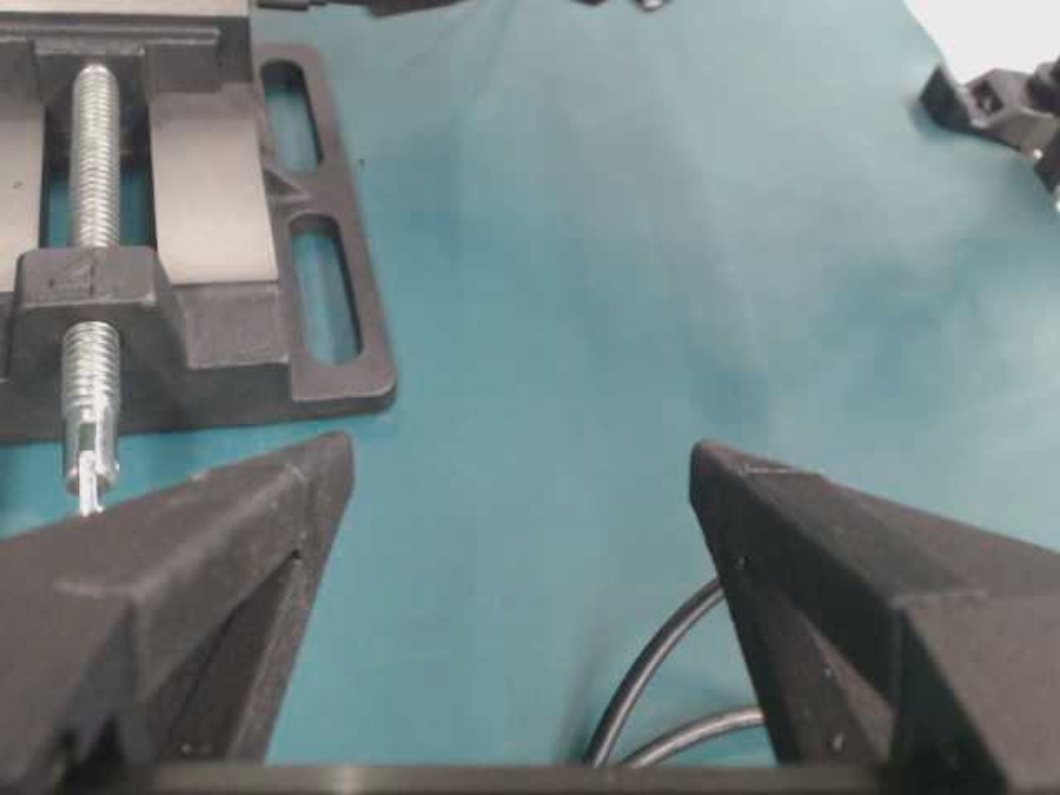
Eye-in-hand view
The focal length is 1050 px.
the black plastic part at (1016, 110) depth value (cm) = 48.7
